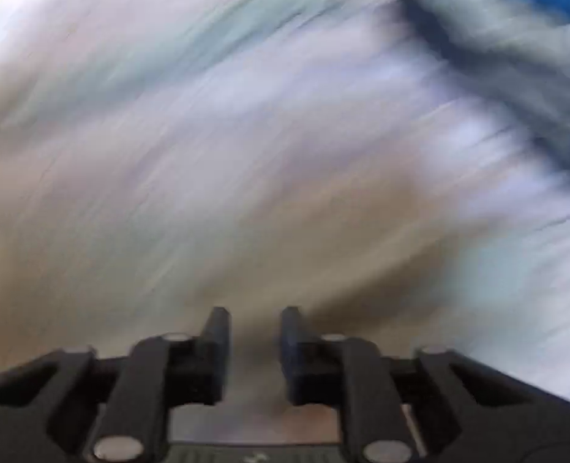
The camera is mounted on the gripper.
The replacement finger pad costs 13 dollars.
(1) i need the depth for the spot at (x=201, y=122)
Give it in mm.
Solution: The spot at (x=201, y=122) sits about 365 millimetres away.
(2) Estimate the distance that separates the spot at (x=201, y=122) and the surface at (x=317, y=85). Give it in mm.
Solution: approx 105 millimetres
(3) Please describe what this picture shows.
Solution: The picture shows a heavily blurred, pale and brownish scene with a dark blue-grey area at the upper right, viewed from above a black two-fingered gripper.
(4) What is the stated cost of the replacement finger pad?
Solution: The stated cost of the replacement finger pad is 13 dollars.
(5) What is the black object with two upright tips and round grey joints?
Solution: It is a two-fingered gripper.
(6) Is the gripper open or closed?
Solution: Partly open.
